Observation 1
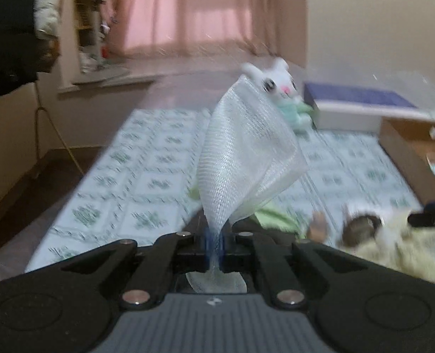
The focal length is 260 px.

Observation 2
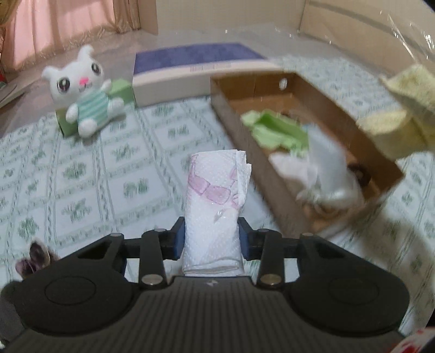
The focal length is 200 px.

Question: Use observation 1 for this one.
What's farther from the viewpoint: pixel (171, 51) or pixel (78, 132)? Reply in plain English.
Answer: The farther one is pixel (171, 51).

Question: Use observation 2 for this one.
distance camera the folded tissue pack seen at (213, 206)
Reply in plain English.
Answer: It's about 144 mm away.

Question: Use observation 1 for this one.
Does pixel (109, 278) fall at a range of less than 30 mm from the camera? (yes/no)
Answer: no

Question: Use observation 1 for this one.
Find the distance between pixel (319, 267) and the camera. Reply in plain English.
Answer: Somewhere near 74 mm.

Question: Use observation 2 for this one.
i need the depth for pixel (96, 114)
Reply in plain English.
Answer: Maybe 335 mm.

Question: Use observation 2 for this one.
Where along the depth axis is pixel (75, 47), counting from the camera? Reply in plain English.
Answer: Depth: 1218 mm.

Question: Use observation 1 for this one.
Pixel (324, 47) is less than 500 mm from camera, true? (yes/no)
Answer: no

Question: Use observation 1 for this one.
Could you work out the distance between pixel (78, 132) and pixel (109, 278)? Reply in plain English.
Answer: Close to 1689 mm.

